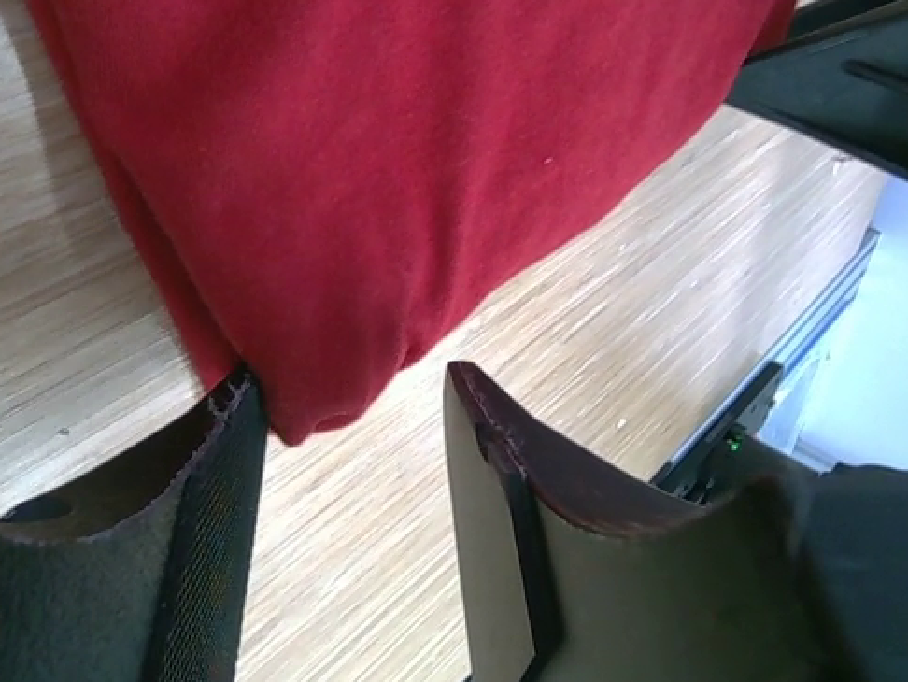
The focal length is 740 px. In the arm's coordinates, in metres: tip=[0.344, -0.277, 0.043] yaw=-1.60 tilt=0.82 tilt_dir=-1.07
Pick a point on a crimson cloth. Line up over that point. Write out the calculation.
Crimson cloth: at (368, 62)
Where the gripper would land: (338, 356)
Gap right in the image ≈ 0.014 m
Gap up in the image ≈ 0.057 m
Image right, in the arm's axes = (cos(yaw), sin(yaw)) = (cos(-1.60), sin(-1.60)) = (-0.029, -1.000)
Image up, in the arm's axes = (-sin(yaw), cos(yaw)) = (1.000, -0.029)
Move = gap right × image right + gap up × image up = 0.014 × (-0.029, -1.000) + 0.057 × (1.000, -0.029) = (0.057, -0.016) m
Target = tip + move = (0.344, -0.277) + (0.057, -0.016) = (0.401, -0.293) m
Length of the move = √(0.057² + (-0.016)²) = 0.059 m
Lined up before moving (within 0.02 m)? 0.059 ≥ 0.02, so no
